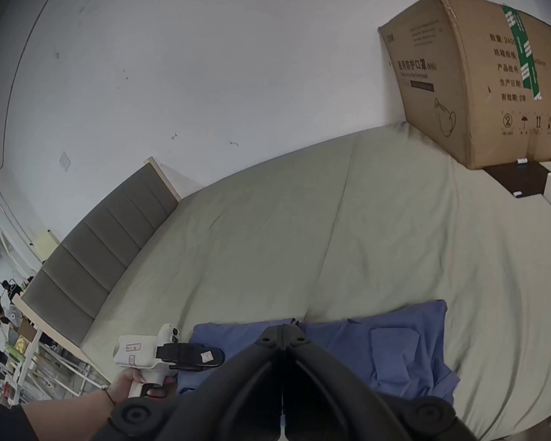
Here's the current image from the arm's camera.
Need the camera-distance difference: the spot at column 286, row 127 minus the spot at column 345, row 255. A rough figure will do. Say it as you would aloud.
sixty-six centimetres
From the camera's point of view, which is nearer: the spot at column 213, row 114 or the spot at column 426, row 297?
the spot at column 426, row 297
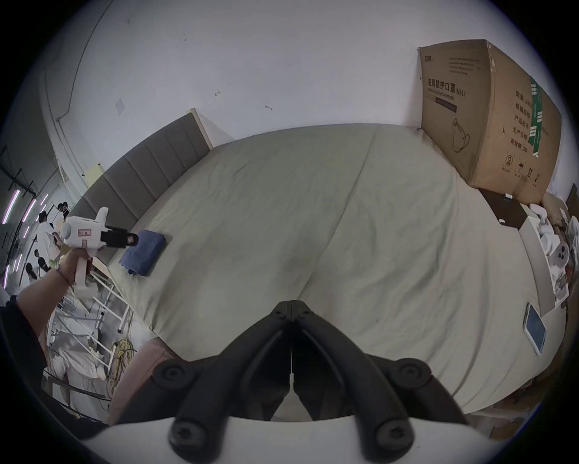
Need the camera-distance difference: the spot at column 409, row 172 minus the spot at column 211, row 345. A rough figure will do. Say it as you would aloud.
seventeen centimetres
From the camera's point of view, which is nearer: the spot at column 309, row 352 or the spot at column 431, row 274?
the spot at column 309, row 352
